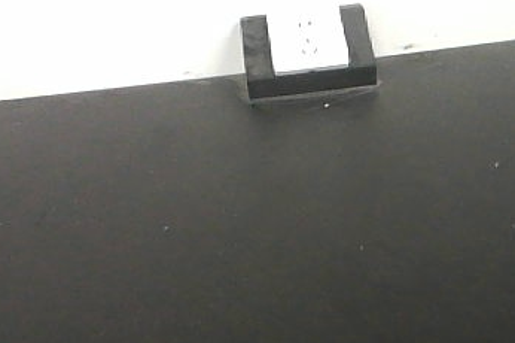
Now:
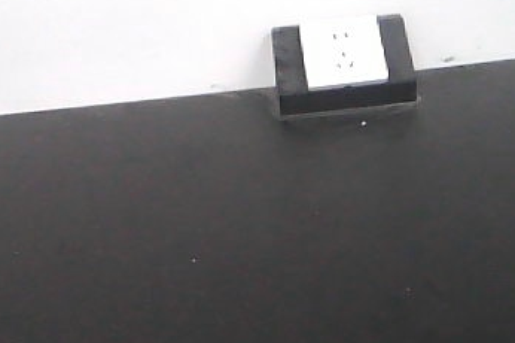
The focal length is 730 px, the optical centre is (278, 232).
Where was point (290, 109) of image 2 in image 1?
[258, 93]
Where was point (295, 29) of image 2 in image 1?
[262, 18]
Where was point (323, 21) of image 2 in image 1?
[289, 13]
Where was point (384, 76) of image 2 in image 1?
[346, 62]
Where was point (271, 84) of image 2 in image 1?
[240, 70]
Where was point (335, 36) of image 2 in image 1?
[300, 24]
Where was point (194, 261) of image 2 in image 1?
[166, 229]
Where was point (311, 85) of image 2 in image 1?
[278, 70]
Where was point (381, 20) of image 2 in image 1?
[343, 9]
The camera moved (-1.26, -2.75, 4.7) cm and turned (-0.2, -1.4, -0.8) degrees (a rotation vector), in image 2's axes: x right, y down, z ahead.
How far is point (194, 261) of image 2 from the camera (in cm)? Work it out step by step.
Match in image 1: (166, 229)
Lens distortion: small
Without the rotation = (166, 229) rotated by (0.2, 1.4, 0.8) degrees = (184, 225)
Disparity in y = 225 − 261 = -36 px
Pixels from centre = 225 − 232 = -7 px
Depth = (focal length × move down − pixels from centre × move ahead) ÷ disparity = (730 × (-2.75) − (-7) × 4.7) ÷ (-36) = (-2007.5 − (-32.9)) ÷ (-36) = -1974.6 ÷ (-36) = 54.8 cm
